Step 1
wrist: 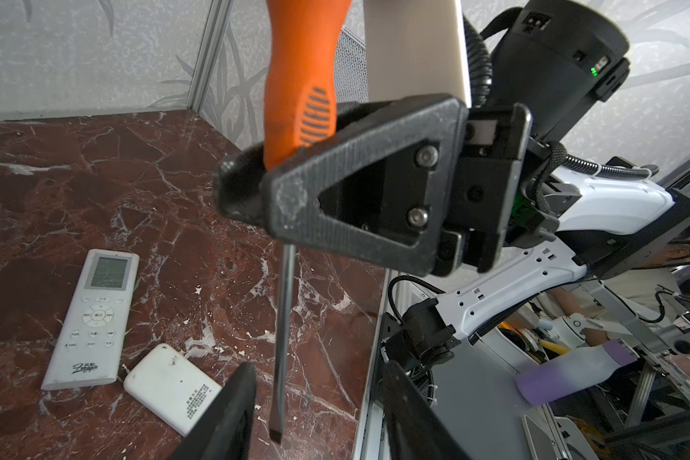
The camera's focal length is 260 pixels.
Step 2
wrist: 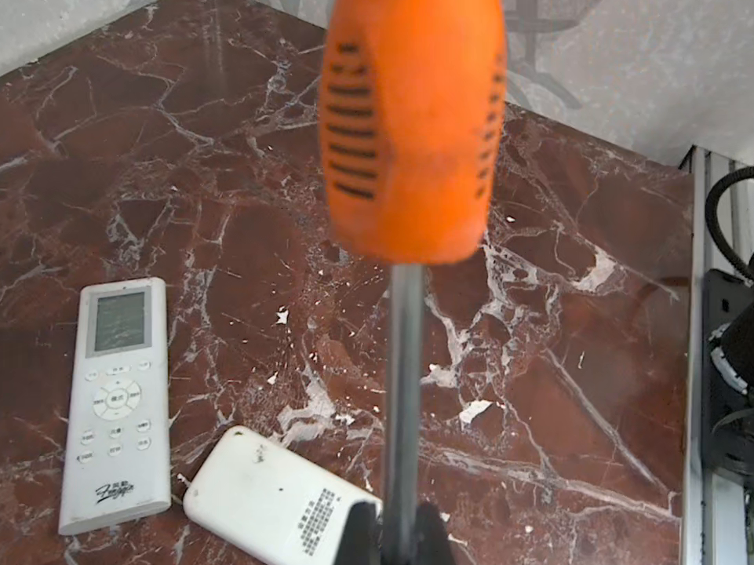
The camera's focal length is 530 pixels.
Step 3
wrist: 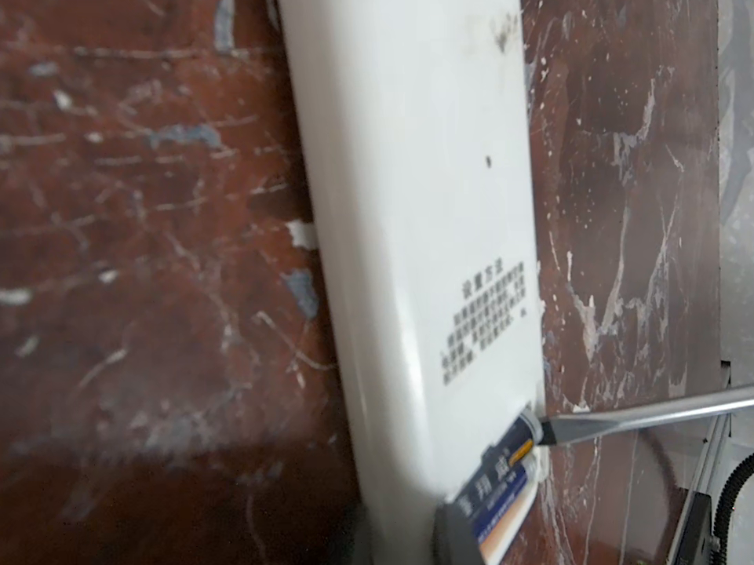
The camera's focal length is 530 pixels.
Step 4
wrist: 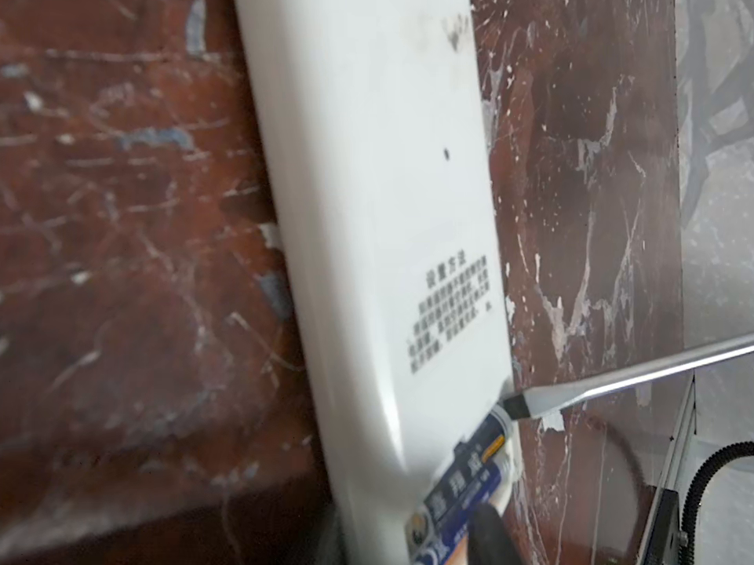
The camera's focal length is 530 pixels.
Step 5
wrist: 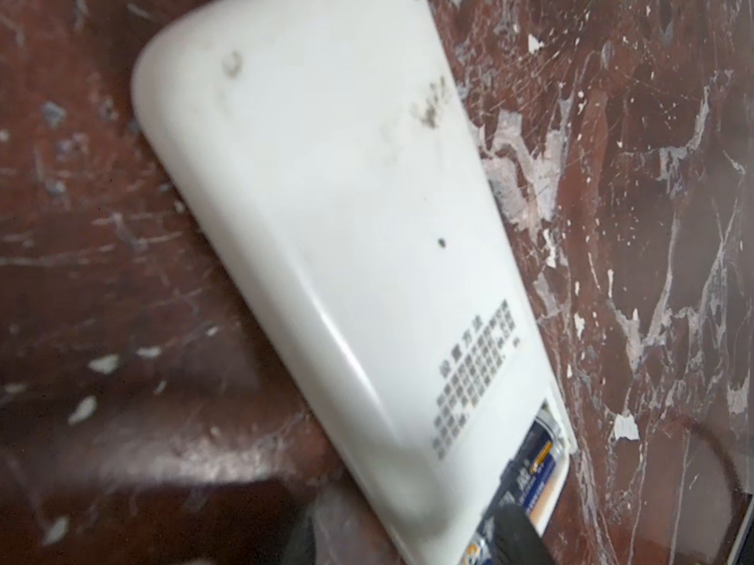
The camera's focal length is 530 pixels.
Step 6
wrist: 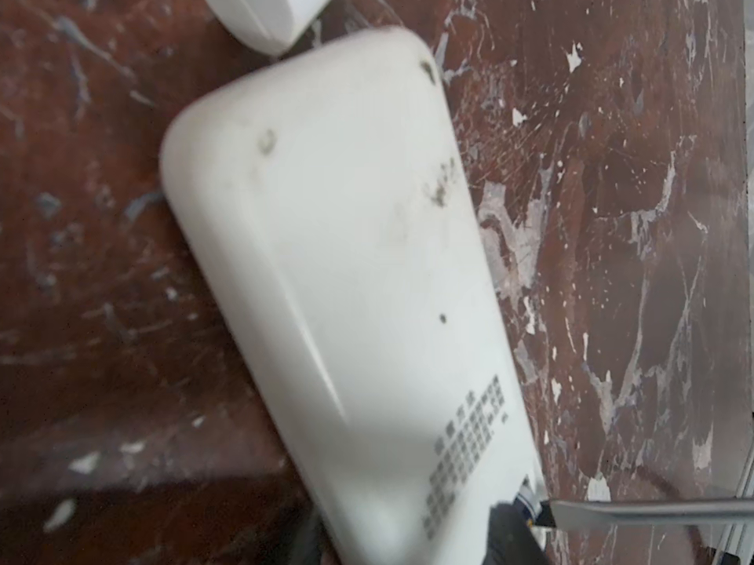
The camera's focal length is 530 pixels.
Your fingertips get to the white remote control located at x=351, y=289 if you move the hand 0.007 meters left, 0.041 meters up and 0.012 meters forward.
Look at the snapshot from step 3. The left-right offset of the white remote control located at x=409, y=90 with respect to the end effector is 0.002 meters right.
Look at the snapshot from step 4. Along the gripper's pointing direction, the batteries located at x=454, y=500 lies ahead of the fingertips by 0.007 meters.
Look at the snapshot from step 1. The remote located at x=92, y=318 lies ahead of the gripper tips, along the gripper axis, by 0.158 meters.
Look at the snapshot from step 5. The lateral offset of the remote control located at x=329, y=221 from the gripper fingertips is 0.010 meters left.
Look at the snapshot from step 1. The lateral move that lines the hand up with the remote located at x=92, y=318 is 0.252 meters left.
